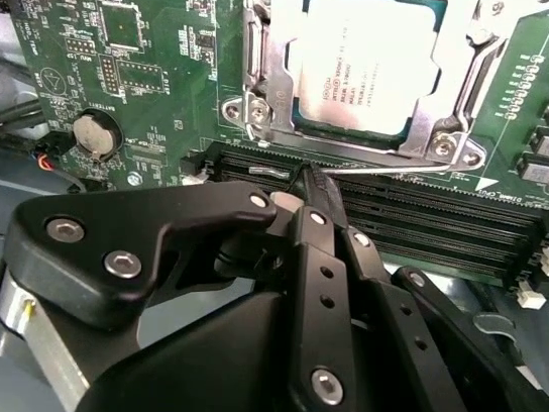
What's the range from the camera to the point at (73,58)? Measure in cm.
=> 17.1 centimeters
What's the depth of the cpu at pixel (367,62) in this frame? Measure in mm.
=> 131 millimeters
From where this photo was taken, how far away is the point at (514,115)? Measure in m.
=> 0.135 meters
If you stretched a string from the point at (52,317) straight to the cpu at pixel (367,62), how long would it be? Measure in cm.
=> 11.4 centimeters
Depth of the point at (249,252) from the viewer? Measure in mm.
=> 113 millimeters
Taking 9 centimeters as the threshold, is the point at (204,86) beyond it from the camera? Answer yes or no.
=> yes
